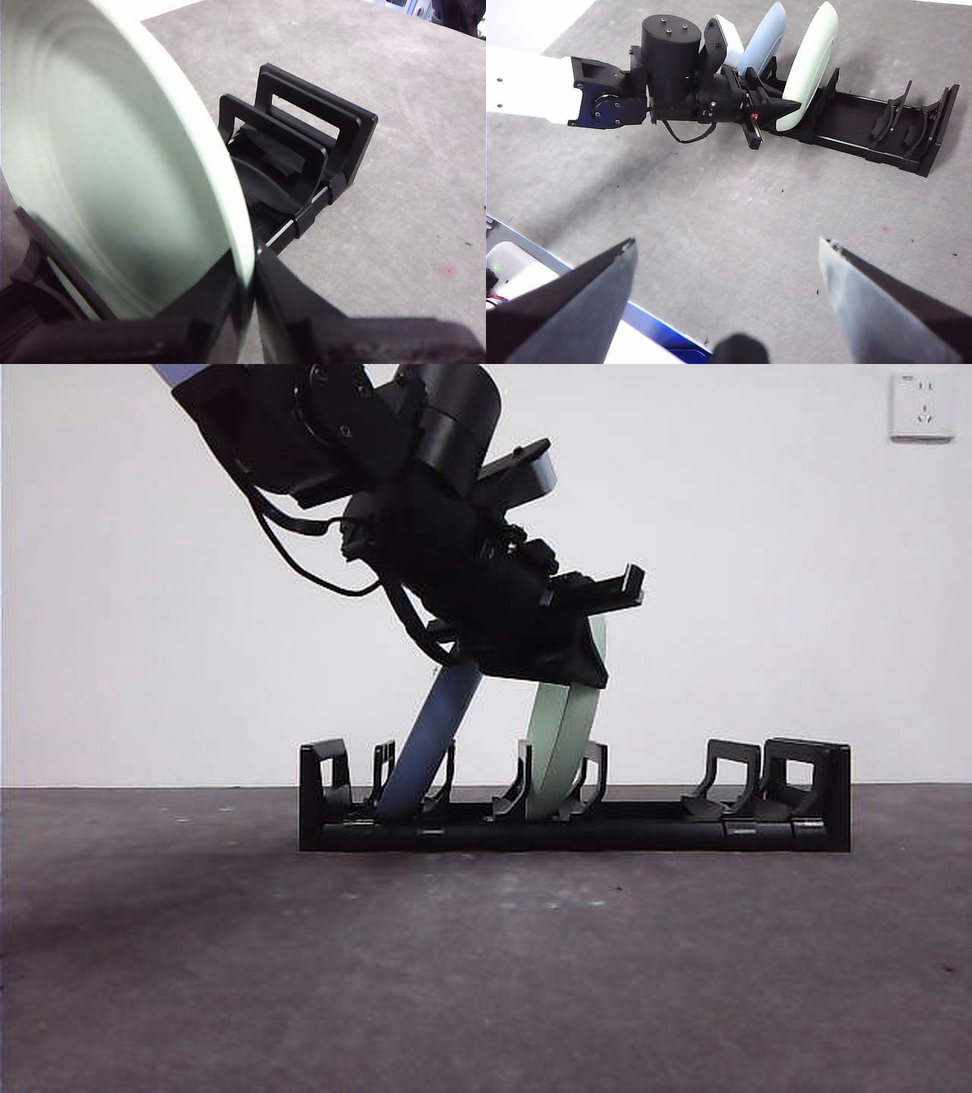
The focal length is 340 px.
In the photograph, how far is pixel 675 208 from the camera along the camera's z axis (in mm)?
576

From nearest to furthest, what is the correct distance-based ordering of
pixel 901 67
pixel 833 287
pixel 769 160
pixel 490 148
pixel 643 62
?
pixel 833 287 < pixel 643 62 < pixel 769 160 < pixel 901 67 < pixel 490 148

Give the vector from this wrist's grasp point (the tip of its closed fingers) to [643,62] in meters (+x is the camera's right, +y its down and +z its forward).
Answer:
(-0.103, -0.160, 0.254)

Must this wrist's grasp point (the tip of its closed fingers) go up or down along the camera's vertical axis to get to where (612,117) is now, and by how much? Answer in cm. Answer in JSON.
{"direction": "up", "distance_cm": 10.2}

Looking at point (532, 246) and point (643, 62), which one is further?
point (532, 246)

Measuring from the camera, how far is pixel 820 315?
17.58 inches

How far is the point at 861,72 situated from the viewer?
64.7 cm

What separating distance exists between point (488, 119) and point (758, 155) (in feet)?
2.18

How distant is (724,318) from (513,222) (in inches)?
17.32

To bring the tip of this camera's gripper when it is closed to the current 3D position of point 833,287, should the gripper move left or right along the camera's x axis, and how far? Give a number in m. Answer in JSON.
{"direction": "right", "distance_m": 0.035}

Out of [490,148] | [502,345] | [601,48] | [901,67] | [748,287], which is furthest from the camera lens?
[601,48]

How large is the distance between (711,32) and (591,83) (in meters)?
0.14

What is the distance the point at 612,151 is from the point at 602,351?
61.3cm

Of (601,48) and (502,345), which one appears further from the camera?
(601,48)

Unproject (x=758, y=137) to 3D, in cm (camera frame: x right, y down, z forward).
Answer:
(3.0, -5.6, 43.6)

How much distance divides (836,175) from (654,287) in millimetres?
329

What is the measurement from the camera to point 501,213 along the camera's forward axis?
0.65m

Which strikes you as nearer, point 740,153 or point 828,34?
point 828,34

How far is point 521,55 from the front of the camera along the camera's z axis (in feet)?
1.15

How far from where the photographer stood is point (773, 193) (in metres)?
0.55

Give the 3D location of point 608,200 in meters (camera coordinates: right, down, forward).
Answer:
(-0.225, 0.035, 0.612)

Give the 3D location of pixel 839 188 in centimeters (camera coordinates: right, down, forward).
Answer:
(16.3, 1.0, 53.5)

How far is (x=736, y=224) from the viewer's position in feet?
1.77

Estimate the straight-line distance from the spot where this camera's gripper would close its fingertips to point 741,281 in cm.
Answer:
37.5

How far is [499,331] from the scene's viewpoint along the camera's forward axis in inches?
2.40

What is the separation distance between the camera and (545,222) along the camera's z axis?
0.61 m

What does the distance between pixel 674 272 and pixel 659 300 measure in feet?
0.14
